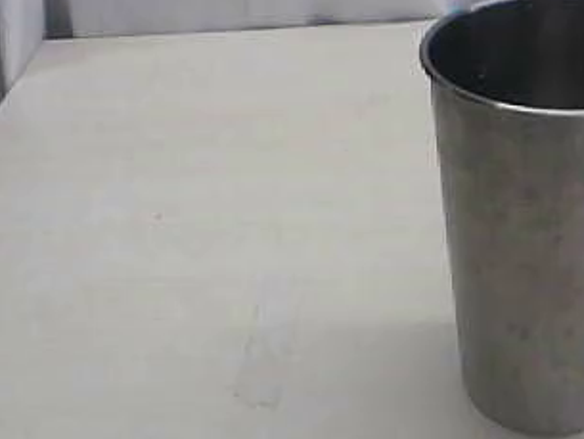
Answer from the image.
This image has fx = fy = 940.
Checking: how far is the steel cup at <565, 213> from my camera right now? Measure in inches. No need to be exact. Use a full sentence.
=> The camera's distance to the steel cup at <565, 213> comes out to 11 in.
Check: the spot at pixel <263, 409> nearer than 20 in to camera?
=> Yes
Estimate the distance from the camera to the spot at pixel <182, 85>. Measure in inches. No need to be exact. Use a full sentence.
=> The camera is separated from the spot at pixel <182, 85> by 24 in.
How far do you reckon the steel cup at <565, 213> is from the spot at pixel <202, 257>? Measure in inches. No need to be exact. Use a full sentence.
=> The distance of the steel cup at <565, 213> from the spot at pixel <202, 257> is about 9 in.
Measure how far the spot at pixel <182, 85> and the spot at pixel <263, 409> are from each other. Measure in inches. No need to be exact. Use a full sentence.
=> The distance separating the spot at pixel <182, 85> and the spot at pixel <263, 409> is roughly 12 in.
